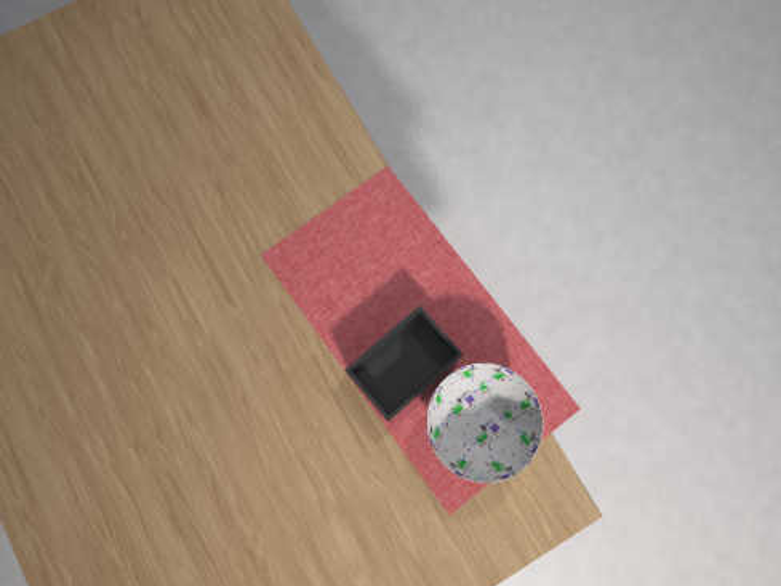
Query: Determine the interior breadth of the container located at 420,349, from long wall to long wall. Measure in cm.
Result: 11.1 cm.
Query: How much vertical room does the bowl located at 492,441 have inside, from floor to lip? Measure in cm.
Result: 8.1 cm.
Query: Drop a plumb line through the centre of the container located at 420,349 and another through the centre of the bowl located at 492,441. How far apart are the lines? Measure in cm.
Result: 18.0 cm.
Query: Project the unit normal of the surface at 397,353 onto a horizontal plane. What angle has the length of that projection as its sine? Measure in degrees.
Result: 0 deg.
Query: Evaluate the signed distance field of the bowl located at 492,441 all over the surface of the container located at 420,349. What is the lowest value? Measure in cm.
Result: 1.8 cm.
